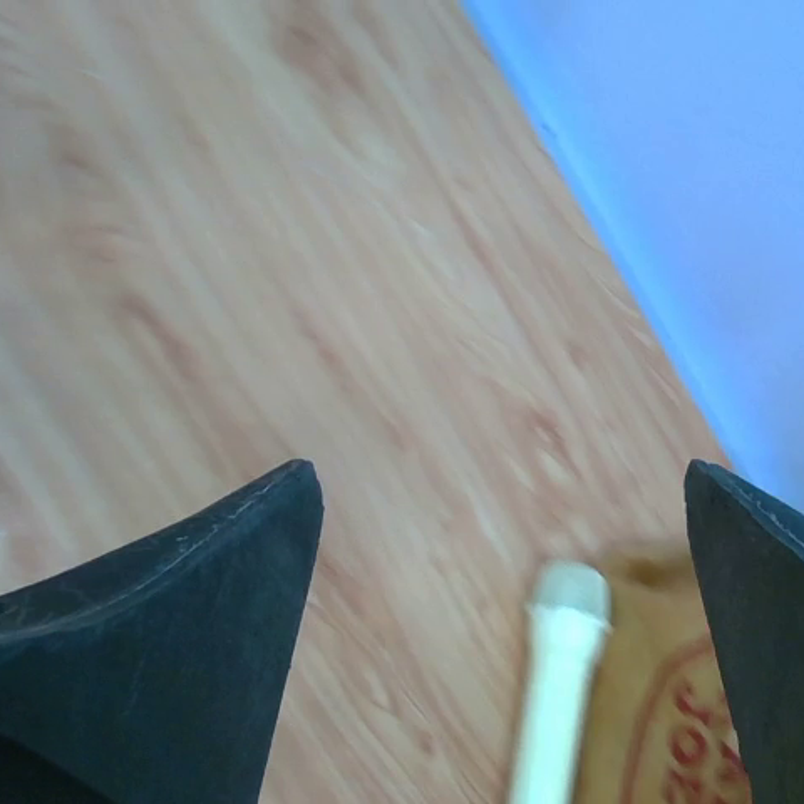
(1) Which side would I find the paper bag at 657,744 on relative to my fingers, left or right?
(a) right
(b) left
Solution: (a)
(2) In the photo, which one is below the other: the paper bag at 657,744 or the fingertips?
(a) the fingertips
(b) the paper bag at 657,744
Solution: (b)
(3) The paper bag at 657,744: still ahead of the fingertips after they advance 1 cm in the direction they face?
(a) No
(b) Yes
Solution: (b)
